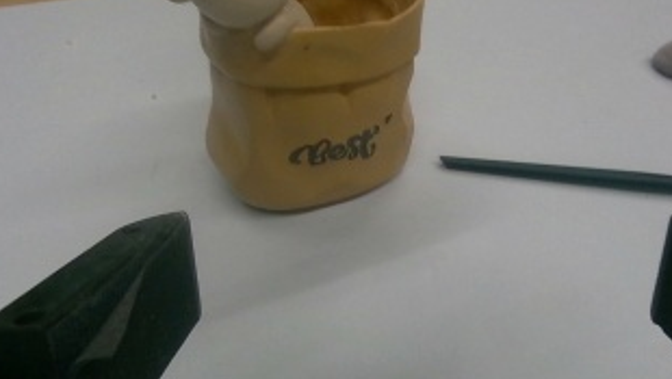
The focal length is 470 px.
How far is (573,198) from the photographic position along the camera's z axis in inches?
7.56

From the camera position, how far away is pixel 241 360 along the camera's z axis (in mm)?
147

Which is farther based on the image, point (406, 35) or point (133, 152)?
point (133, 152)

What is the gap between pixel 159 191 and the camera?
0.20m

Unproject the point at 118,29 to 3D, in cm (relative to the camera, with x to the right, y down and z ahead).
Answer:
(-13.0, -9.6, 29.6)

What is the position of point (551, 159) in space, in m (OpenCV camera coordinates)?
(0.100, -0.014, 0.210)

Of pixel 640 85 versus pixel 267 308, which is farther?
pixel 640 85

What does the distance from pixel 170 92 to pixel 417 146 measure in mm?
130

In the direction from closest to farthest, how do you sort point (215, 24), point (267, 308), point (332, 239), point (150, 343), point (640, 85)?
point (150, 343), point (215, 24), point (267, 308), point (332, 239), point (640, 85)

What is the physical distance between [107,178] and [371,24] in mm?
132

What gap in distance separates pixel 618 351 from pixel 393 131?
0.11 metres

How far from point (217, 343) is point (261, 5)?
10.2 centimetres

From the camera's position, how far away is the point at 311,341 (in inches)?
5.94

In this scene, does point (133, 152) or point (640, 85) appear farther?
point (640, 85)

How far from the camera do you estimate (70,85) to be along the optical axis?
0.26m

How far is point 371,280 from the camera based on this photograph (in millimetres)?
166

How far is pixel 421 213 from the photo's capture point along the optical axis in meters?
0.19

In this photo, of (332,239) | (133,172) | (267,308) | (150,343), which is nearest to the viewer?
(150,343)

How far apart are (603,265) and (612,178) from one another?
0.05 m

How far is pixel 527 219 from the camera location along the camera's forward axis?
18.4cm

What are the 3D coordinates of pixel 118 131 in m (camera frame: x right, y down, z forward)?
(-0.101, -0.027, 0.229)

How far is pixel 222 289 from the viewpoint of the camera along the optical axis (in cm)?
16.6

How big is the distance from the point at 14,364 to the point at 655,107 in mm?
280
